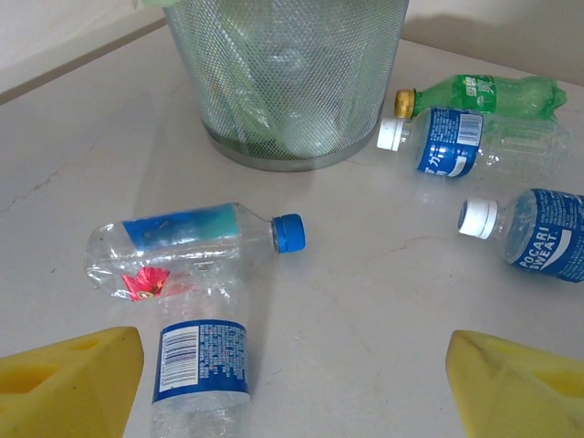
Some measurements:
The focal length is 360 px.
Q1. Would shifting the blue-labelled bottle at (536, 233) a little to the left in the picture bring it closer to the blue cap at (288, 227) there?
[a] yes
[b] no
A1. [a]

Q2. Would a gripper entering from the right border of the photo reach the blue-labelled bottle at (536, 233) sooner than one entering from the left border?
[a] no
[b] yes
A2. [b]

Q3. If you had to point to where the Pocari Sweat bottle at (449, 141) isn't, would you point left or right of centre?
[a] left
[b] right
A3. [a]

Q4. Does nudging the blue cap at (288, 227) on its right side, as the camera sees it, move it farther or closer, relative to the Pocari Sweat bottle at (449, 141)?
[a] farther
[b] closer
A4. [a]

